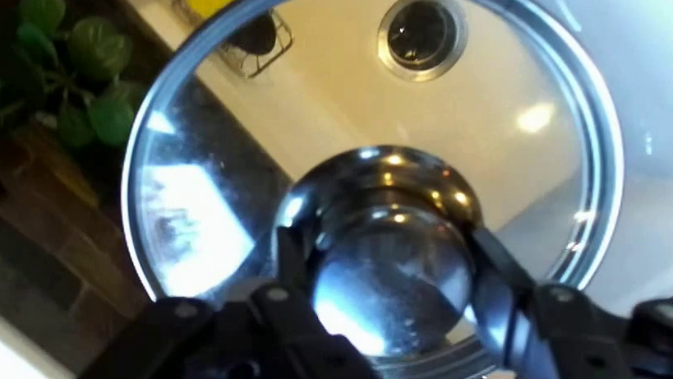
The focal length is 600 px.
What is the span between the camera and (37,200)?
0.473 metres

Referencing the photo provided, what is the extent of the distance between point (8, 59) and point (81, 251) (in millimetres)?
173

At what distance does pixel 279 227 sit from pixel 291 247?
0.015 meters

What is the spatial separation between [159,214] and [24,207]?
31.2 cm

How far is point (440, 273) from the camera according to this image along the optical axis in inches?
6.21

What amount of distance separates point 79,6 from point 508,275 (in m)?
0.496

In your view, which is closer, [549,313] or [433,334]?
[549,313]

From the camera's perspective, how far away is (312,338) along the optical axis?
104 millimetres

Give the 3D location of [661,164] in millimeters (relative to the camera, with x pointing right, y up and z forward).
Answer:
(419, 33, 839)

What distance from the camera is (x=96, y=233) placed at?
0.511m

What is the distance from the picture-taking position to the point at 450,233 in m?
0.162

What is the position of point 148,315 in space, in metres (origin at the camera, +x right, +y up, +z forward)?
(-0.036, -0.024, 0.113)

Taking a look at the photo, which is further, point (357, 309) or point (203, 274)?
point (203, 274)

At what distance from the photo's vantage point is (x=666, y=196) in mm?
806

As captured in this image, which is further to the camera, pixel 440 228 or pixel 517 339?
pixel 440 228

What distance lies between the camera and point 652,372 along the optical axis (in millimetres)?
122

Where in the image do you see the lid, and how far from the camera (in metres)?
[380, 170], 0.173 metres

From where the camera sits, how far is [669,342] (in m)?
0.119
